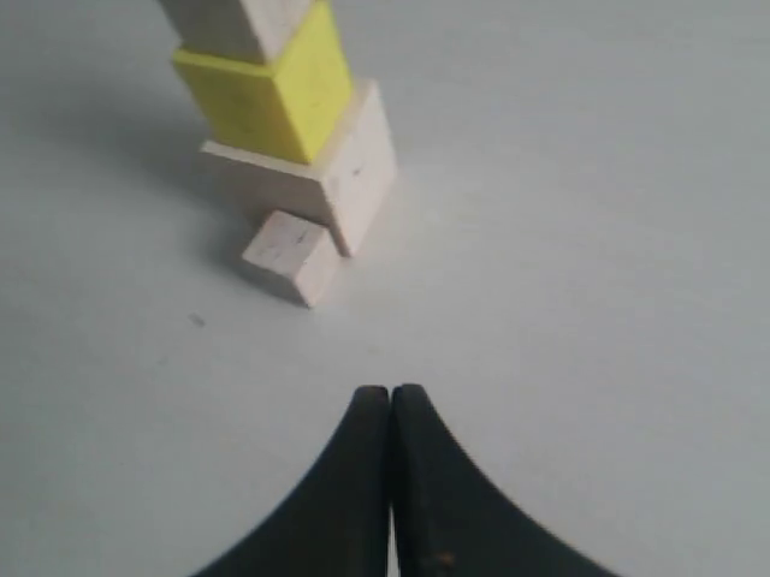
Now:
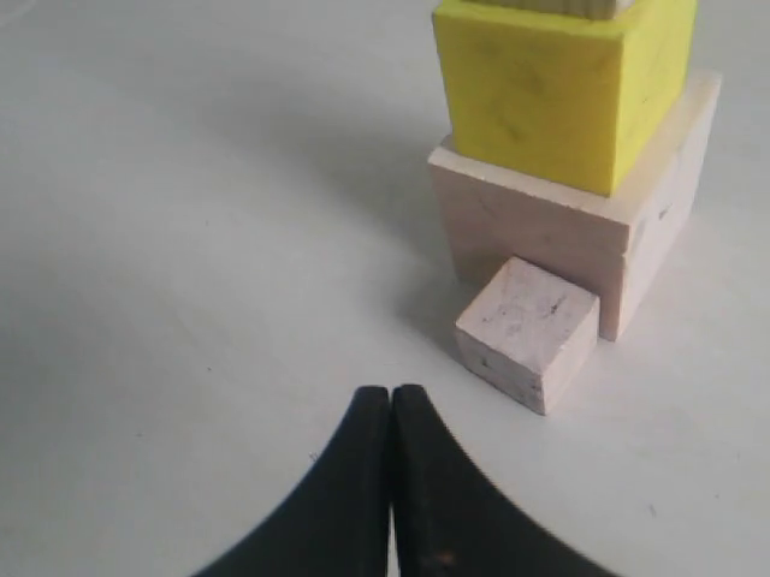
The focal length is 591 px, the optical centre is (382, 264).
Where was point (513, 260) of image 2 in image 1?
[276, 211]
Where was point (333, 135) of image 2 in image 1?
[152, 131]
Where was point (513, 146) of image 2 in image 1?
[249, 138]
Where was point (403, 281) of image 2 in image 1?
[215, 238]
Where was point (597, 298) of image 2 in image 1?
[325, 229]
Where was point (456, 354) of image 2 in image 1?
[254, 281]
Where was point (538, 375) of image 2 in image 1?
[292, 280]
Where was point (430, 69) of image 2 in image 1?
hidden
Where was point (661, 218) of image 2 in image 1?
[356, 174]
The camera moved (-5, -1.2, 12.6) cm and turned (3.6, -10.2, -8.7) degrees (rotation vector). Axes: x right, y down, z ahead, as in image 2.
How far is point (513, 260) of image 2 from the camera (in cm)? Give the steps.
In image 1: (276, 211)
Lens distortion: small
Without the rotation = (276, 211) rotated by (-3.6, 10.2, 8.7) degrees = (388, 242)
Disparity in x = 388 - 513 = -125 px
Pixels from centre = 388 - 382 = 6 px
Depth = (focal length * move right - pixels from centre * move ahead) / disparity = (591 * (-5) - 6 * 12.6) / (-125) = (-2955 - 75.6) / (-125) = -3030.6 / (-125) = 24.2 cm
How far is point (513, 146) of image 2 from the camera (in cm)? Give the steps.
In image 1: (249, 138)
Lens distortion: small
Without the rotation = (249, 138) rotated by (-3.6, 10.2, 8.7) degrees = (374, 168)
Disparity in x = 374 - 513 = -139 px
Pixels from centre = 374 - 382 = -8 px
Depth = (focal length * move right - pixels from centre * move ahead) / disparity = (591 * (-5) - (-8) * 12.6) / (-139) = (-2955 - (-100.8)) / (-139) = -2854.2 / (-139) = 20.5 cm
